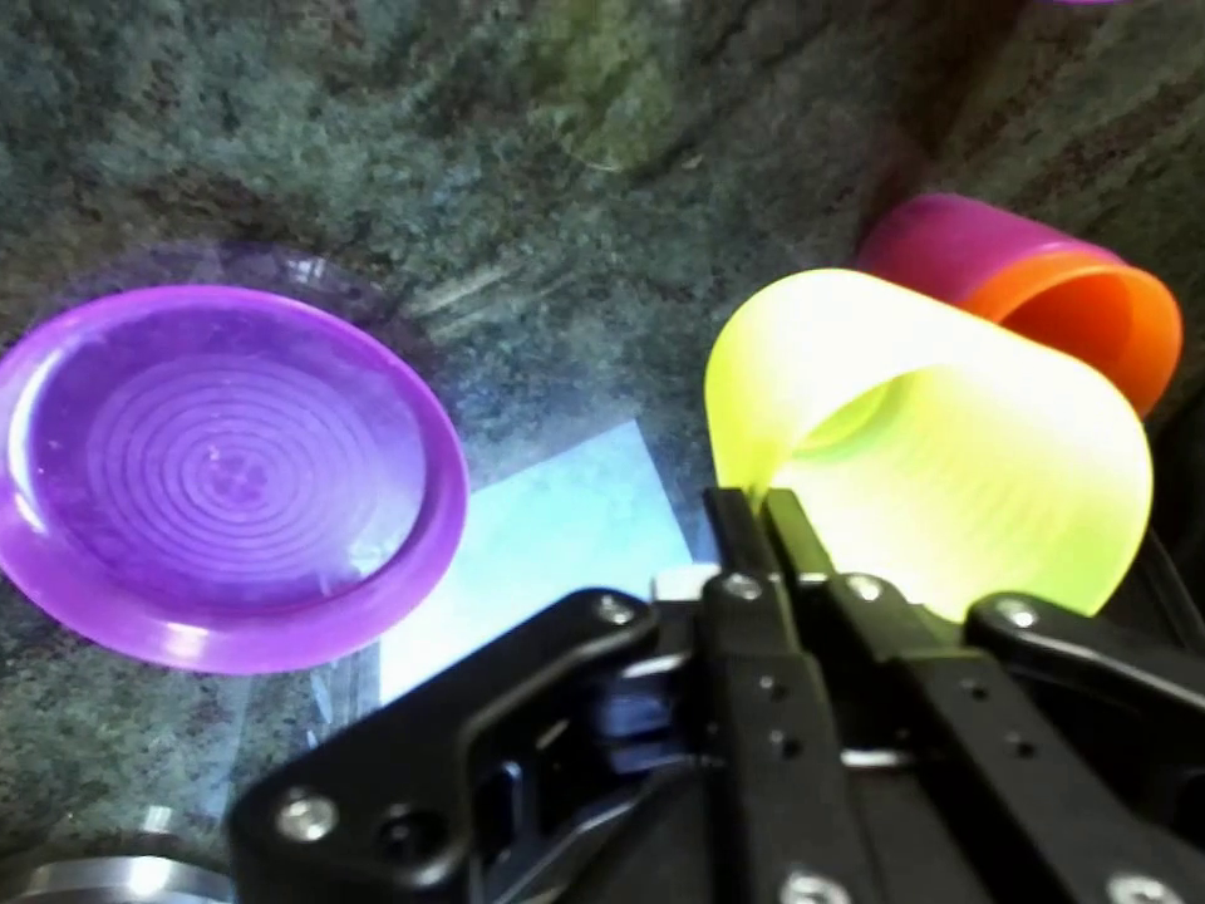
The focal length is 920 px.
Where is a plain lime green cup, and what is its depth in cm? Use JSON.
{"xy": [953, 443], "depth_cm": 21.6}
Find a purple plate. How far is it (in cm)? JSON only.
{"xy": [216, 462], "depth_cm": 37.1}
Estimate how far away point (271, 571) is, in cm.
40.7
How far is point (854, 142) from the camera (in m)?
0.34
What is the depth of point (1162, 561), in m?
0.39
